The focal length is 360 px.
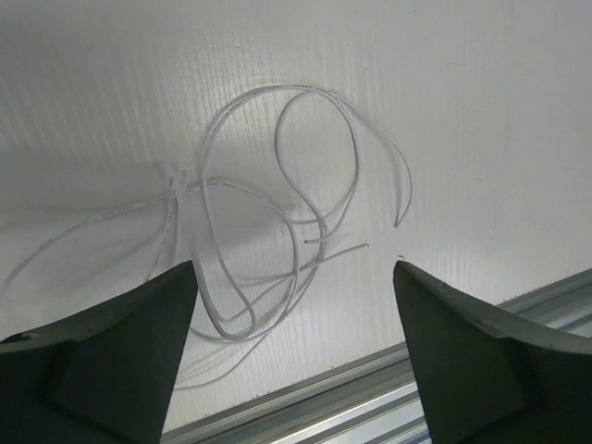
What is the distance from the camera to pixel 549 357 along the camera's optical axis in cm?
5.7

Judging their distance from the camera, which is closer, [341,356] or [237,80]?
[237,80]

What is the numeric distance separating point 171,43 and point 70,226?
0.086 metres

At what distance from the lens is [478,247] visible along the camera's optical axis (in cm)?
24.3

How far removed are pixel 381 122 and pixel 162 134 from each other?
0.354 feet

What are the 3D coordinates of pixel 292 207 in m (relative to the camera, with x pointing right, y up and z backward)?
(-0.003, 0.010, -0.185)

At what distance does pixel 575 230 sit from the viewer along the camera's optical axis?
0.909ft

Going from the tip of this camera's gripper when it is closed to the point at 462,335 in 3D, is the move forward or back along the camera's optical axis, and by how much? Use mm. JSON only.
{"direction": "back", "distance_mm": 62}

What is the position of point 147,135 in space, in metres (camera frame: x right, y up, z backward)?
(-0.063, 0.039, -0.151)

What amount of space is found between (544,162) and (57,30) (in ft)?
0.909

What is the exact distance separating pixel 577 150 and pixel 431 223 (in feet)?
0.416

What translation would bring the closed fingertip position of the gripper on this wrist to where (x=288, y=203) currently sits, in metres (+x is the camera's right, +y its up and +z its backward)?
(-0.003, 0.030, -0.034)

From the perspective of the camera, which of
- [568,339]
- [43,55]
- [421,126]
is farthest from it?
[421,126]

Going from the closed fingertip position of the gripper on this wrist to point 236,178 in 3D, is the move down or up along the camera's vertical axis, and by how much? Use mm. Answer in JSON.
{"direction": "up", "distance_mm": 40}

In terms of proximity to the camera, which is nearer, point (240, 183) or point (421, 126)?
point (240, 183)

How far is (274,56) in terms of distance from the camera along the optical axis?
0.159m

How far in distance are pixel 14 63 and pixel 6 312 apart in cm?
10.0

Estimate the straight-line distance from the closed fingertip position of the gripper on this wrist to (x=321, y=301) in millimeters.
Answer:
67

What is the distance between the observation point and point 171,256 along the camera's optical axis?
6.70 inches

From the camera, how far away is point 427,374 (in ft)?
0.365

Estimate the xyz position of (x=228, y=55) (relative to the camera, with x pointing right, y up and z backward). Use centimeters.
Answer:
(-2.9, 7.3, -15.3)

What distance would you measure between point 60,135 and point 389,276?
7.18 inches

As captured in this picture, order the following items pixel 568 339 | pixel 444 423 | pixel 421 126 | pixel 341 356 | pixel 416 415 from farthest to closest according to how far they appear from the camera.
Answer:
pixel 416 415, pixel 341 356, pixel 421 126, pixel 444 423, pixel 568 339

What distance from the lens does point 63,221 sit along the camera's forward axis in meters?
0.149

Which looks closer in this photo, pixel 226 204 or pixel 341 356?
pixel 226 204

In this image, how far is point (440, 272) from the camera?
23.7 cm

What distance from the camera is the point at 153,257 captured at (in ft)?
0.548
